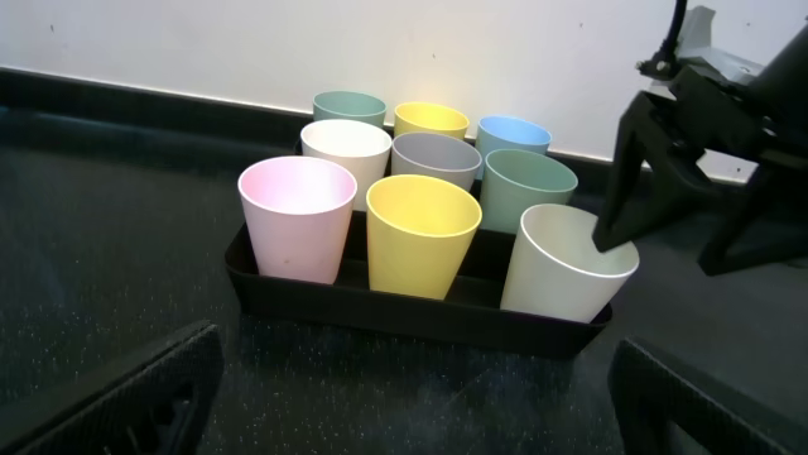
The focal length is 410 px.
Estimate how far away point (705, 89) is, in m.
0.189
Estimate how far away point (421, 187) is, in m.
0.293
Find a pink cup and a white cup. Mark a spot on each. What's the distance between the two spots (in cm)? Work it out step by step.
Pink cup: at (296, 188), depth ≈ 29.9 cm
White cup: at (564, 279), depth ≈ 24.4 cm
Offset in the image plane ≈ 18.4 cm
Depth offset = 29.9 - 24.4 = 5.5 cm
Straight-line distance = √(offset in the image plane² + depth offset²) = √(18.4² + 5.5²) = 19.2 cm
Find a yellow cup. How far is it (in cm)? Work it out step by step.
Position in the image: (424, 214)
Opposite edges: (411, 295), (427, 177)
Span in pixels = √((427 - 411)² + (295 - 177)²) = 119 px
Physical span ≈ 8.3 cm
Depth = focal length · physical span / span in pixels = 410 · 8.3 / 119 = 28.6 cm
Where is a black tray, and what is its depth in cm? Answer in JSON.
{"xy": [463, 320], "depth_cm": 26.9}
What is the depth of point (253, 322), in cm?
28.0
